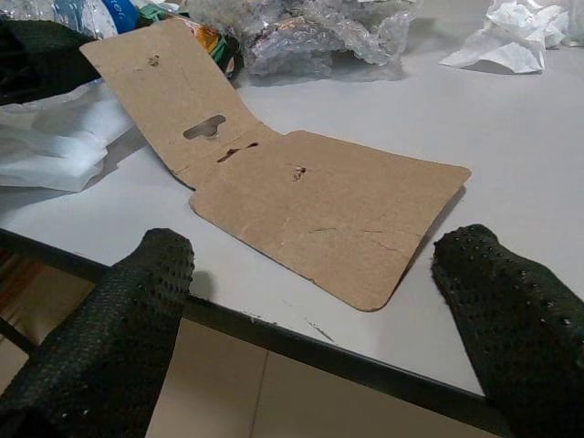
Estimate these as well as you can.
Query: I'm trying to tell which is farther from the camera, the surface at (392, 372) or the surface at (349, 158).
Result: As for the surface at (392, 372) and the surface at (349, 158), the farther away is the surface at (349, 158).
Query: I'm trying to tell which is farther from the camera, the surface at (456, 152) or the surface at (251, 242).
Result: As for the surface at (456, 152) and the surface at (251, 242), the farther away is the surface at (456, 152).
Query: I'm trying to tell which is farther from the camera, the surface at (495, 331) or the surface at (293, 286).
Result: As for the surface at (495, 331) and the surface at (293, 286), the farther away is the surface at (293, 286).
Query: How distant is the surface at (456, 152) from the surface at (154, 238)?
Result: Measured point to point, the surface at (154, 238) and the surface at (456, 152) are 11.6 cm apart.
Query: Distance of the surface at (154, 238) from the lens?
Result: The surface at (154, 238) appears at a camera distance of 8.6 cm.
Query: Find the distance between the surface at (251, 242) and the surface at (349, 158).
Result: Between the surface at (251, 242) and the surface at (349, 158), the distance is 5.2 cm.
